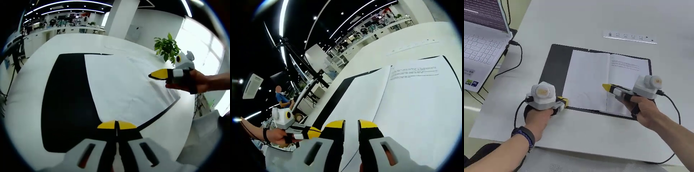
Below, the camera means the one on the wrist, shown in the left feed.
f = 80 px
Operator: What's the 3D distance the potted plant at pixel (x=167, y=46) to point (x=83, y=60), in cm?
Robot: I'd say 88.3 cm.
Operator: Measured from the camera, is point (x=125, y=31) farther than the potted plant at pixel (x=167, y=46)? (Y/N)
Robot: Y.
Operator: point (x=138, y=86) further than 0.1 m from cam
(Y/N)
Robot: Y.
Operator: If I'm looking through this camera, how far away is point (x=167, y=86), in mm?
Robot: Approximately 206 mm.
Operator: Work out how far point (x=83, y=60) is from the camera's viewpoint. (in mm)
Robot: Roughly 241 mm.
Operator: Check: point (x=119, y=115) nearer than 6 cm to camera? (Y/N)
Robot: N.
